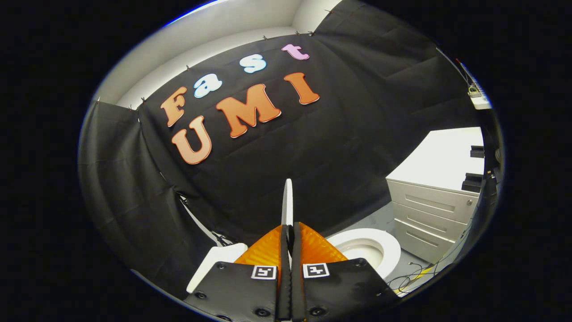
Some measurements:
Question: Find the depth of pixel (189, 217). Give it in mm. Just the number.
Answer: 998

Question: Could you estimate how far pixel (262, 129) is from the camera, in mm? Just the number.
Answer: 976

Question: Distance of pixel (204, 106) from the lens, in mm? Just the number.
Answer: 878

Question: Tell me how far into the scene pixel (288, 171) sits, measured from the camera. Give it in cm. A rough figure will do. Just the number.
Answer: 104

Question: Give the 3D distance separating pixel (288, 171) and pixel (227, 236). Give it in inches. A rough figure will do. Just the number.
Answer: 36

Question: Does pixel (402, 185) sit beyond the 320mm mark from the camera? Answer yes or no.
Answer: Yes

